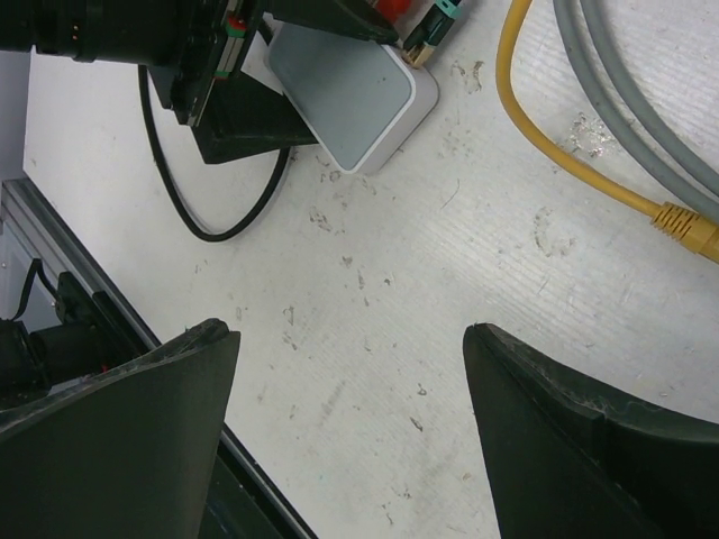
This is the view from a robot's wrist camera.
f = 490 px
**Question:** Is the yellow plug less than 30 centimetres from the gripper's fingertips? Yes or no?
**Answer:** yes

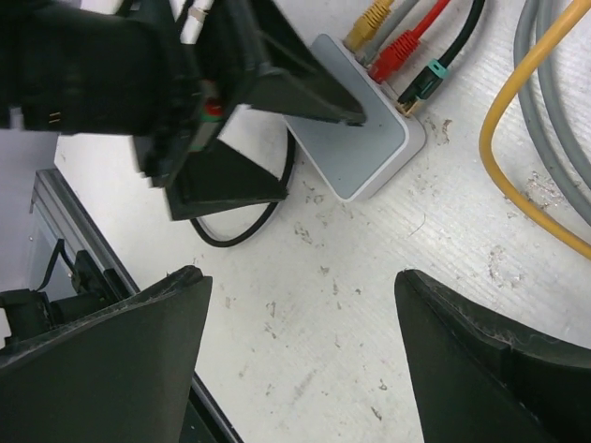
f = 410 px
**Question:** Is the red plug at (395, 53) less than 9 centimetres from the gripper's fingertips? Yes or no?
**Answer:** no

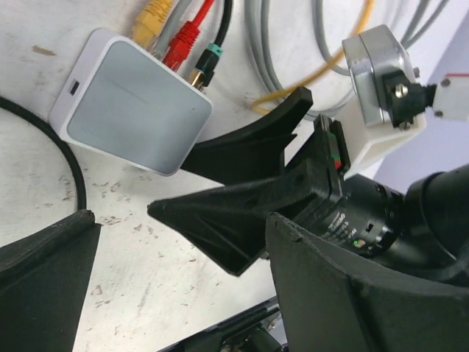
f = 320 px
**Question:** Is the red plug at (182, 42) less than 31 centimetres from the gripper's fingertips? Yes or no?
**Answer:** yes

